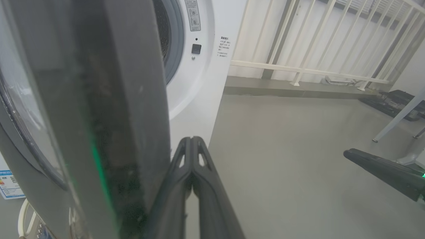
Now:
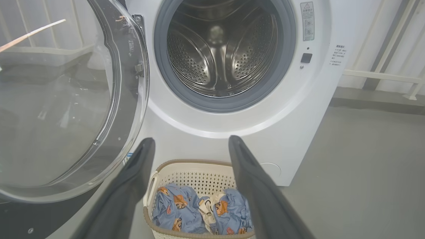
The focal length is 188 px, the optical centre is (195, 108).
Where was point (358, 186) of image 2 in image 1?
[257, 162]
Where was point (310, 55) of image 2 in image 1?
[199, 46]
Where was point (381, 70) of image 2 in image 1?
[273, 62]
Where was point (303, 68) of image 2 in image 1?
[194, 59]
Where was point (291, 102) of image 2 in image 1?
[188, 93]
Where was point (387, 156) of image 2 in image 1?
[279, 133]
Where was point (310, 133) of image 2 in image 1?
[209, 122]
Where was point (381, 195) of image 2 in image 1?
[275, 166]
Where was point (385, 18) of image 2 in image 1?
[274, 18]
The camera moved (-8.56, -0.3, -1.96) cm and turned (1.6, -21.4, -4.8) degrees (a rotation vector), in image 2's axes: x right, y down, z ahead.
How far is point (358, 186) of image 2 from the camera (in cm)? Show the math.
In image 1: (257, 162)
Lens distortion: too large to triangulate
Estimated depth ≈ 67.8 cm
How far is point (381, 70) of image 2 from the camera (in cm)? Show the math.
In image 1: (273, 62)
Lens distortion: too large to triangulate
Estimated depth ≈ 125.6 cm
